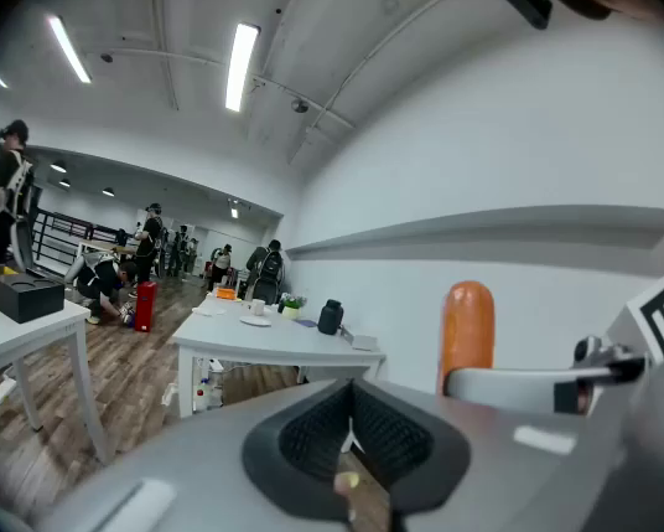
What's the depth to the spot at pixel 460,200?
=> approx. 704 mm
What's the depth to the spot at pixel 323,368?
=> approx. 1369 mm
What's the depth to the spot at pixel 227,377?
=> approx. 1320 mm
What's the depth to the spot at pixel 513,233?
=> approx. 594 mm
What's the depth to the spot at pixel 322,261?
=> approx. 2073 mm
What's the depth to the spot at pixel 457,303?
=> approx. 126 mm
